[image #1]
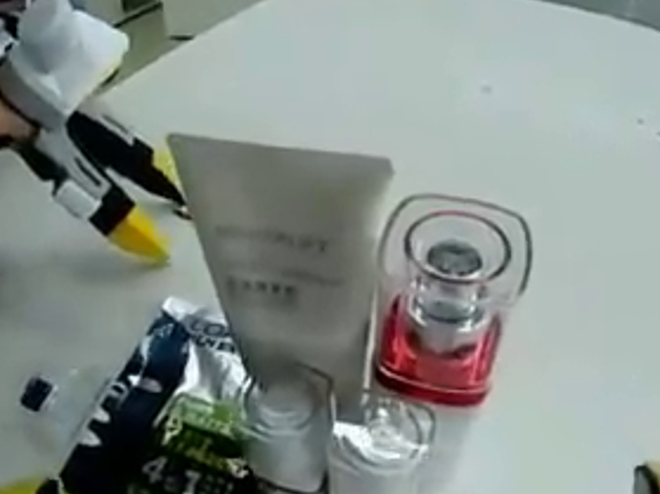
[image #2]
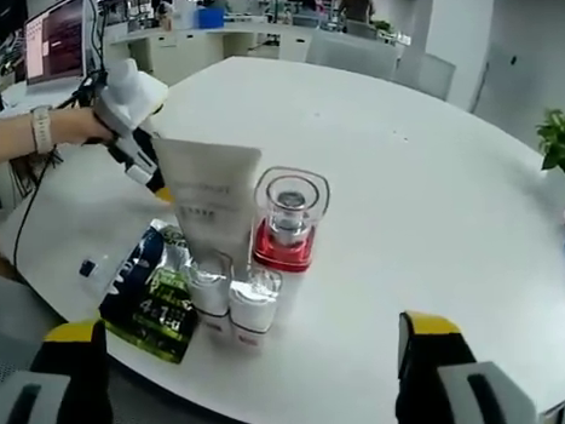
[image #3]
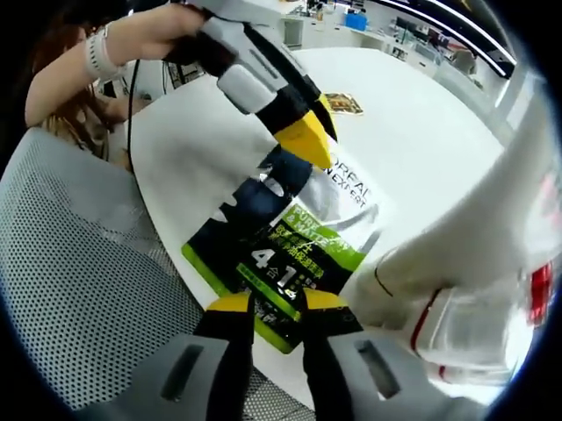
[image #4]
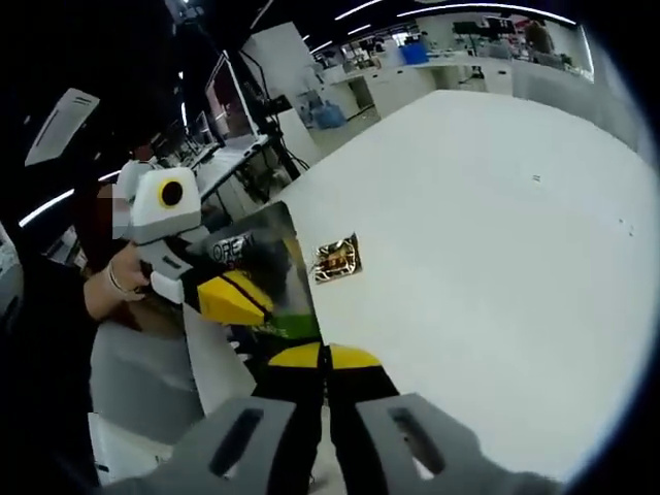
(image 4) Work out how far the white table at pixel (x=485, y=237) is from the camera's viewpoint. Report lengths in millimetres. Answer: approximately 207 mm
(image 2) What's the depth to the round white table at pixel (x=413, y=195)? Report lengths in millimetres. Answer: approximately 395 mm
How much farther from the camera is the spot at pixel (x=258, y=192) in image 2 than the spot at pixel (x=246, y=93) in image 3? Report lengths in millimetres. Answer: 45 mm
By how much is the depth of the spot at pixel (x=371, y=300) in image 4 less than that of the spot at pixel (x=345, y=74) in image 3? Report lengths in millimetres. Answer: 82 mm
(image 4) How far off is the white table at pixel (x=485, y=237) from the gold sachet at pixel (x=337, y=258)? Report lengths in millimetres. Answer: approximately 192 mm
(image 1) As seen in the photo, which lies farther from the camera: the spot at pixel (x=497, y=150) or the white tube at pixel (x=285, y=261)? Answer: the spot at pixel (x=497, y=150)
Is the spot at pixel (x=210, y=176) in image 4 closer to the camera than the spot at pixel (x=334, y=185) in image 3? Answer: no
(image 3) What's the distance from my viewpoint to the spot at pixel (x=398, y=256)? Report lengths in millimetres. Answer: approximately 78 mm
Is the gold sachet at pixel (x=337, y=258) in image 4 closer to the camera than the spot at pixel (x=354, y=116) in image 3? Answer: no
